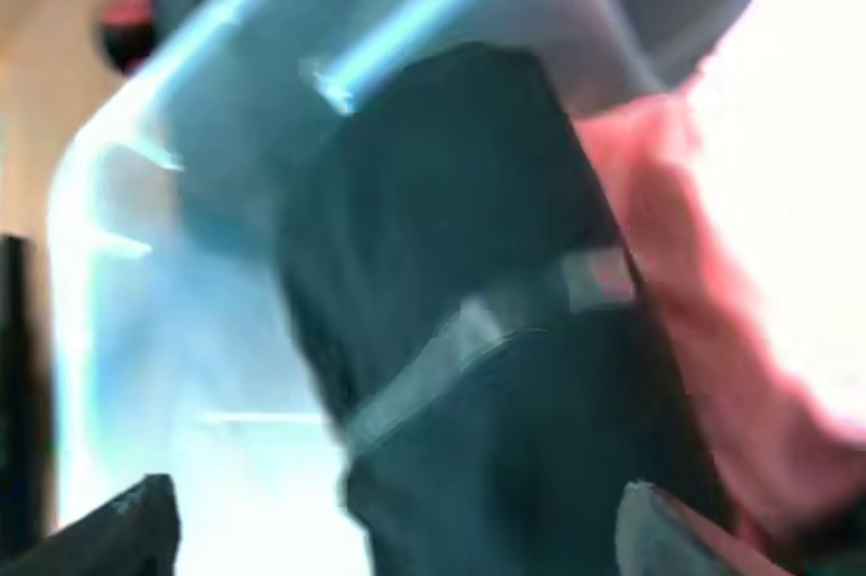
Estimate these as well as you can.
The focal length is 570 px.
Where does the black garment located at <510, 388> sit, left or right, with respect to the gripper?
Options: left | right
right
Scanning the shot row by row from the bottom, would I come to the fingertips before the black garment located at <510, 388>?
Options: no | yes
yes
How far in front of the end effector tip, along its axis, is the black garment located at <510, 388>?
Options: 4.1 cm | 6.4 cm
4.1 cm
